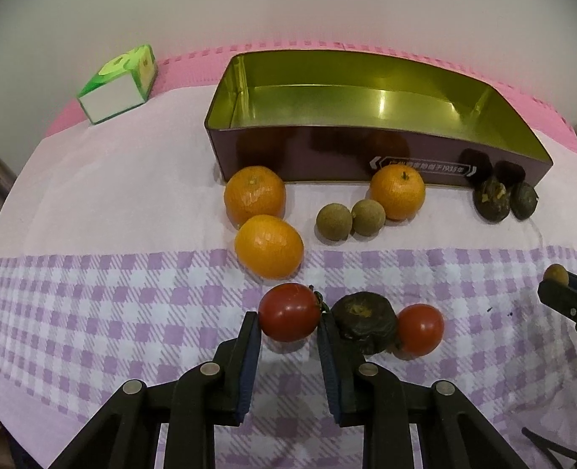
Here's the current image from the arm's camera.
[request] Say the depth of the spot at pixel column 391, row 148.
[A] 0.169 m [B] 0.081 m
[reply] [A] 0.169 m
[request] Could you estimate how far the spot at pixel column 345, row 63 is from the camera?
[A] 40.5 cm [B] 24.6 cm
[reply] [B] 24.6 cm
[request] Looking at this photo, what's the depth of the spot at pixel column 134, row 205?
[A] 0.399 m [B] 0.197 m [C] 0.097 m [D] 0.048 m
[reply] [B] 0.197 m
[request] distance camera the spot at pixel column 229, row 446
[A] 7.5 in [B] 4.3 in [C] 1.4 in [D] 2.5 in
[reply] [B] 4.3 in
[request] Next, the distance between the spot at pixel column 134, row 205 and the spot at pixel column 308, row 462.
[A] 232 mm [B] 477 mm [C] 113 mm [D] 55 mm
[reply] [A] 232 mm
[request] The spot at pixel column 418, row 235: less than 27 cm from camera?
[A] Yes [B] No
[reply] [A] Yes
